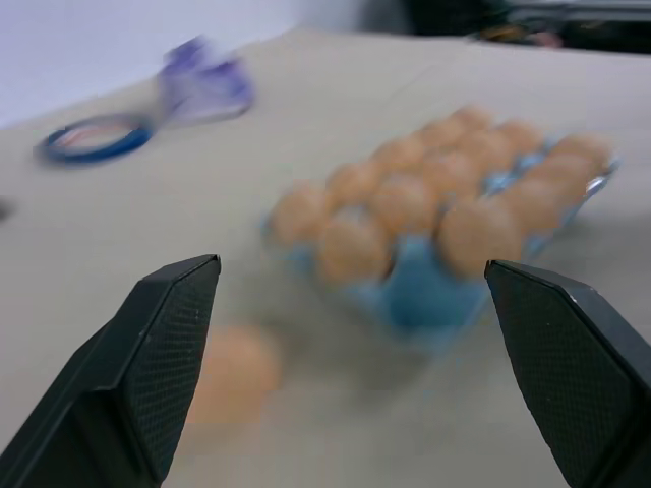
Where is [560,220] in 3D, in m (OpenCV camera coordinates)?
(0.143, -0.015, 0.240)

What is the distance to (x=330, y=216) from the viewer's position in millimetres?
254

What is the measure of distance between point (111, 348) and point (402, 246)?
184 mm

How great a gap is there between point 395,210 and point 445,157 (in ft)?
0.230

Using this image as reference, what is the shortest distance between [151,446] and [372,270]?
0.538ft

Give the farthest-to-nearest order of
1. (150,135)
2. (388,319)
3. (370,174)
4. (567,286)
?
(150,135) > (370,174) > (388,319) > (567,286)

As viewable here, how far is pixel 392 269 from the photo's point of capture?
0.221 m

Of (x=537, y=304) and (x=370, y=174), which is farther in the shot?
(x=370, y=174)

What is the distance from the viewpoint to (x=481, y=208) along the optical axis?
0.745 feet

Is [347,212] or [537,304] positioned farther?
[347,212]

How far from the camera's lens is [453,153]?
0.291m

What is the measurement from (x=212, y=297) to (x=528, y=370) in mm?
73

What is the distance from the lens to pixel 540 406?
0.256 ft

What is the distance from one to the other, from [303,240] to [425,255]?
0.072 metres

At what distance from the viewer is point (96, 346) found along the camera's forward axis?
62mm

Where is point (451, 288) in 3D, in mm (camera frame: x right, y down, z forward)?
(68, 23, 218)

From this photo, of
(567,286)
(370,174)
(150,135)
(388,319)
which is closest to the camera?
(567,286)

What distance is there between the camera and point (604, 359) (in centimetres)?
6.2

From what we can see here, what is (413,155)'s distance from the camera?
28.9cm

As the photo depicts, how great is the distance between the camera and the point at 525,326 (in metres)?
0.084

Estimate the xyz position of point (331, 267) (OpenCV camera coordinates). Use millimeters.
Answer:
(3, 12, 219)
